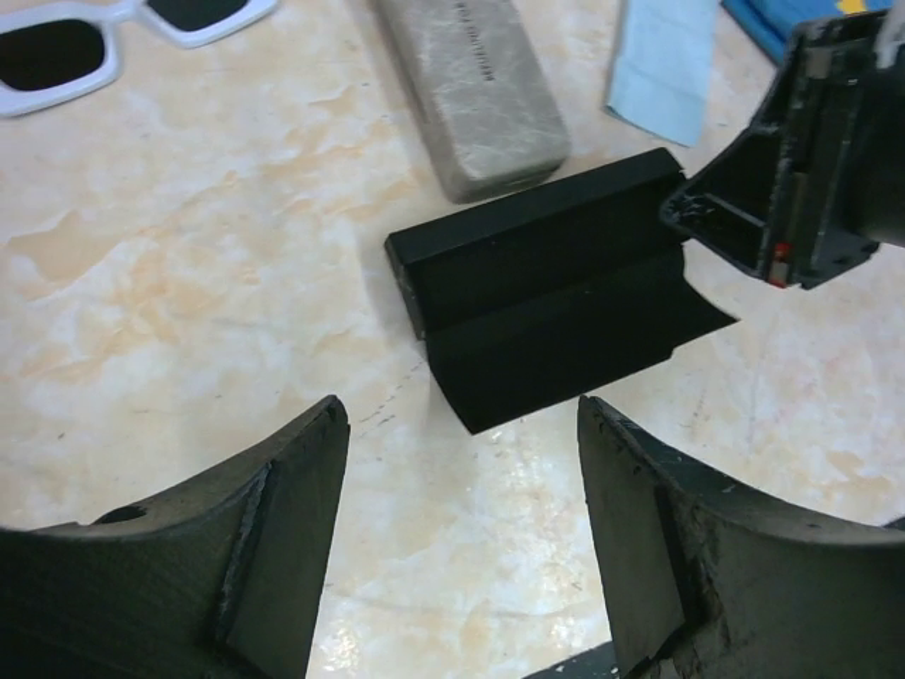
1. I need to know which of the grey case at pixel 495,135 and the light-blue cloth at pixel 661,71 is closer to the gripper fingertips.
the grey case
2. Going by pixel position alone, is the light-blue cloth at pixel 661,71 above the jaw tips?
yes
